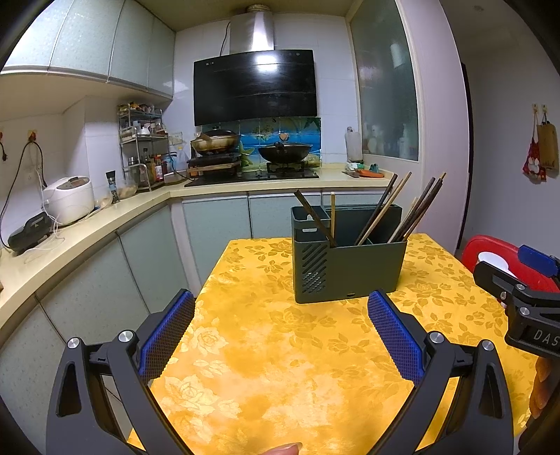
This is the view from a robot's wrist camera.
Operator: Which object lies further away from the lens, pixel 312,346 or the dark green utensil holder near 350,270?
Robot: The dark green utensil holder near 350,270.
Operator: What distance separates the yellow flowered tablecloth near 280,368 from the camera (millimetres)?
Robot: 255mm.
Operator: What is the distance between the camera and pixel 107,237 (millimetres)?
Robot: 582mm.
Operator: Is pixel 251,404 more in the foreground than pixel 414,170?
Robot: Yes.
Operator: How much farther into the scene does pixel 269,174 lie than pixel 223,188 (millimetres)?
Robot: 191mm.
Operator: Pixel 188,194 — depth (millimetres)?
Robot: 1036mm.
Operator: I'm wondering how far the yellow flowered tablecloth near 280,368 is from pixel 269,174. Use millimetres.
Robot: 1105mm.
Operator: Distance of pixel 414,170 relative to pixel 188,194 (millimetres)?
Robot: 1097mm.
